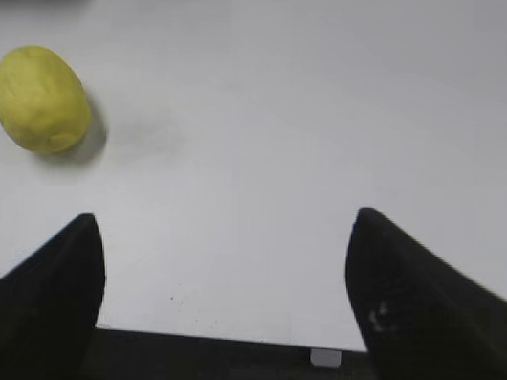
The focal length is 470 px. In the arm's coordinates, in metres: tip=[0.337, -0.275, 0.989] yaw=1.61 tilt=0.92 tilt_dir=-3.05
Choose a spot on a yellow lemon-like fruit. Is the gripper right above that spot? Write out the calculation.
Yellow lemon-like fruit: at (41, 99)
Going straight down, the gripper lands at: (241, 343)
Offset right in the picture ≈ -0.128 m
Offset up in the picture ≈ 0.147 m
Picture right, in the arm's axes = (cos(yaw), sin(yaw)) = (cos(1.61), sin(1.61)) = (-0.039, 0.999)
Picture up, in the arm's axes = (-sin(yaw), cos(yaw)) = (-0.999, -0.039)
Move = offset right × picture right + offset up × picture up = -0.128 × (-0.039, 0.999) + 0.147 × (-0.999, -0.039) = (-0.142, -0.134) m
New position = tip + move = (0.337, -0.275) + (-0.142, -0.134) = (0.195, -0.409) m
Length of the move = √((-0.142)² + (-0.134)²) = 0.195 m
Lined up (within 0.02 m)? 0.195 ≥ 0.02, so no
